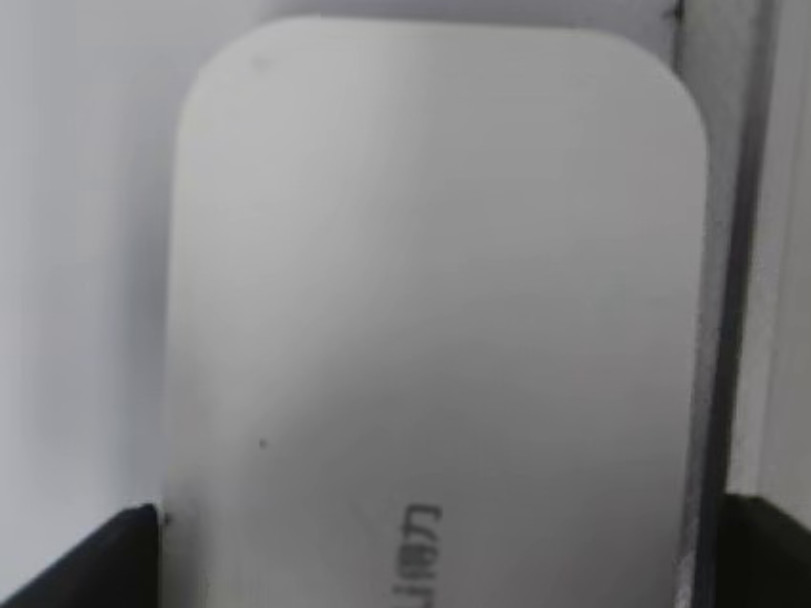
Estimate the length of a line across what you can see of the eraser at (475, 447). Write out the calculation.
Physical size ≈ 6.0 cm
Endpoints: (168, 436), (685, 456)
Apparent size = √((685 - 168)² + (456 - 436)²) = 517 px
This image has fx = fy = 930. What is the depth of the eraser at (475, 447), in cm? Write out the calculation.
Distance from the camera = focal length · physical size / apparent size = 930 · 6.0 / 517 = 10.8 cm
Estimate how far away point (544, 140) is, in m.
0.106
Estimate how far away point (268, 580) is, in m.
0.110
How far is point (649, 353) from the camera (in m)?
0.108
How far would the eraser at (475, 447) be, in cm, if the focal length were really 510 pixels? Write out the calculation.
Distance from the camera = focal length · physical size / apparent size = 510 · 6.0 / 517 = 5.9 cm
